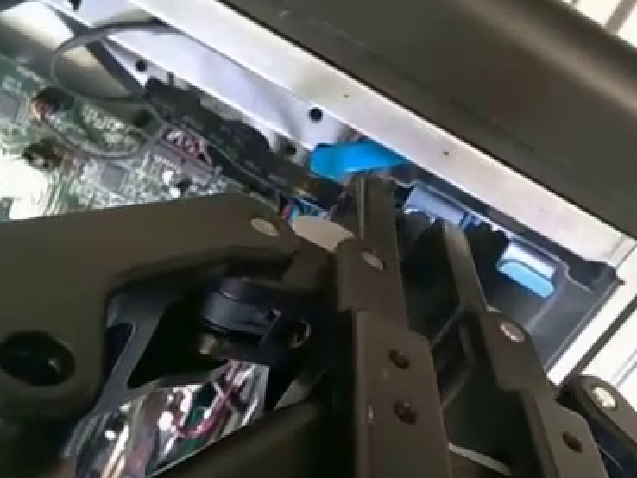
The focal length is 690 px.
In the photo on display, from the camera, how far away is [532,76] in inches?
6.27

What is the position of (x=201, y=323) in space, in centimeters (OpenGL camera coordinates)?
(-1.8, -1.3, -10.9)

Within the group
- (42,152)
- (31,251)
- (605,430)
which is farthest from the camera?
(42,152)

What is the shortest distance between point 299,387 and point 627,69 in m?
0.113

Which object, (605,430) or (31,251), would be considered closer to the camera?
(31,251)

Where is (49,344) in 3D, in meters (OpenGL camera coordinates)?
(-0.028, -0.011, -0.074)

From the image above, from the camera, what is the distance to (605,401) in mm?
112

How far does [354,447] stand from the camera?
76mm

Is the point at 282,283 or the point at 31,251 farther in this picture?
the point at 282,283

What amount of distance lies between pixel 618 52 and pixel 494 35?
31 millimetres

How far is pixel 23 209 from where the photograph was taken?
381 millimetres

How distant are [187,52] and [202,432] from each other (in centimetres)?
20.0

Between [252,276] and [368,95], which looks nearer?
[252,276]

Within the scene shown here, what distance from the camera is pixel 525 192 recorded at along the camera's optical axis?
0.170 metres

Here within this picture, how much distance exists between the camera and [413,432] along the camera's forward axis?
81 millimetres

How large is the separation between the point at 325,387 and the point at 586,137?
4.02 inches

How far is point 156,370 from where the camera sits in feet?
0.335

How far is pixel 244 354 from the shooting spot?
0.114 m

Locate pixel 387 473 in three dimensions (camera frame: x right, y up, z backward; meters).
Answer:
(0.007, -0.025, -0.073)

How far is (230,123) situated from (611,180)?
0.208m

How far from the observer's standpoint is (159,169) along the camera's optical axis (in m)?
0.357

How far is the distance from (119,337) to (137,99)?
281 mm

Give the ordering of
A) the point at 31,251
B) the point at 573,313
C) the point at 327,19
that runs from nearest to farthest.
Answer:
the point at 31,251, the point at 327,19, the point at 573,313
